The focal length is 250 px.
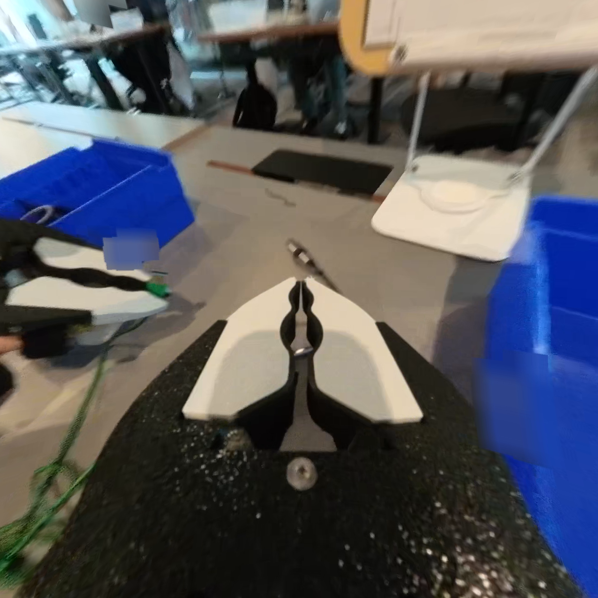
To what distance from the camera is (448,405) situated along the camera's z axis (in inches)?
2.63

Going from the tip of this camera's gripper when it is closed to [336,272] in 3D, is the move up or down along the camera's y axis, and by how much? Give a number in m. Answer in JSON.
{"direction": "up", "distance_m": 0.024}

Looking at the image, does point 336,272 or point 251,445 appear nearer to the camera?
point 251,445

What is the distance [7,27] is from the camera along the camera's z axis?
3741 mm

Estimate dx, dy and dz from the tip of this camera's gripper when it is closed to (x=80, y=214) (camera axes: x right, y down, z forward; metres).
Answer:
(-0.240, -0.083, 0.132)

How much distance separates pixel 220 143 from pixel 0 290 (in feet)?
1.906

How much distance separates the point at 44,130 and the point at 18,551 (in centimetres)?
117.4

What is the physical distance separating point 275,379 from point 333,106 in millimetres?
2395

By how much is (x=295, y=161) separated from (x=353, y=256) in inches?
11.41

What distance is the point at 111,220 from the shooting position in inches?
11.98

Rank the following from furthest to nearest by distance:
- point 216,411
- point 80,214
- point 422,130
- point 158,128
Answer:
point 422,130, point 158,128, point 80,214, point 216,411

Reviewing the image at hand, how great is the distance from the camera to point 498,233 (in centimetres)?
30.6

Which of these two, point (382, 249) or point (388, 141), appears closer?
point (382, 249)

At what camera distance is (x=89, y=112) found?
90.1 cm

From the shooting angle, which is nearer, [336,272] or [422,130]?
[336,272]

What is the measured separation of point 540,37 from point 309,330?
13.05 inches

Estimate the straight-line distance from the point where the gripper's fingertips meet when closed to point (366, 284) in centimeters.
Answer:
16.5

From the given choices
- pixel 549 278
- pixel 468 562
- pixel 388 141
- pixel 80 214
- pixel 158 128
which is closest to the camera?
pixel 468 562

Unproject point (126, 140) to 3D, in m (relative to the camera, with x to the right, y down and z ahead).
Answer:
(-0.458, -0.419, 0.665)

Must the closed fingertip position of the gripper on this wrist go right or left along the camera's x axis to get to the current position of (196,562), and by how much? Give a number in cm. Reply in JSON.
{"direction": "left", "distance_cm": 1.6}

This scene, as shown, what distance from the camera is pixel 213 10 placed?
155.1 cm

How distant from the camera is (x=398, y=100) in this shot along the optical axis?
98.41 inches

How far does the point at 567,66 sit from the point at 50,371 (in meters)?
0.579

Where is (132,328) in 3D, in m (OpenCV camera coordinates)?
(-0.195, 0.035, 0.293)

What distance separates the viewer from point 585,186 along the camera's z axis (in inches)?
13.53

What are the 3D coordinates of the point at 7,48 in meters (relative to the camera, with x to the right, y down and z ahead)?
(-3.619, -3.105, 3.113)

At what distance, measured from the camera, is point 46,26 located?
3395 mm
